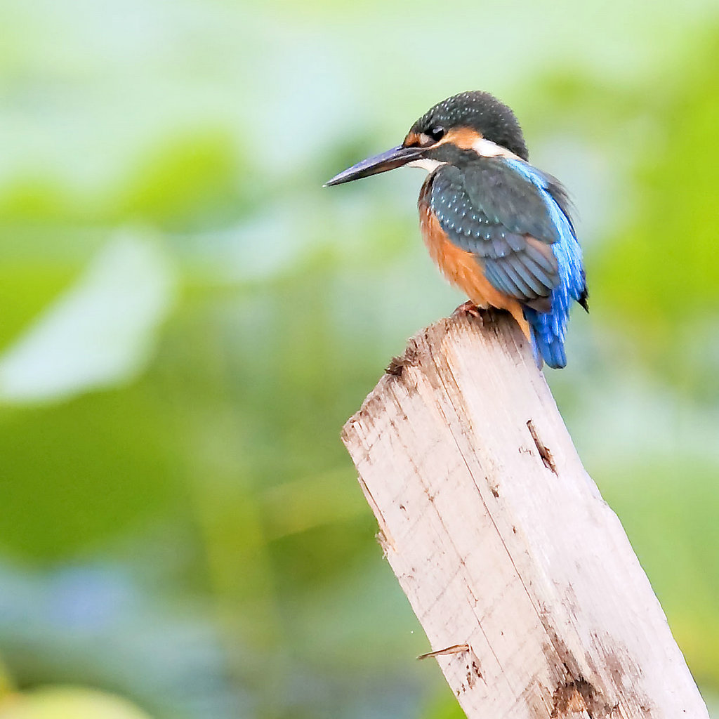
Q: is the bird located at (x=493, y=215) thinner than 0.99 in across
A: no
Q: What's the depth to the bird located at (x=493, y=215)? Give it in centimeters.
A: I'd say 56.2 cm.
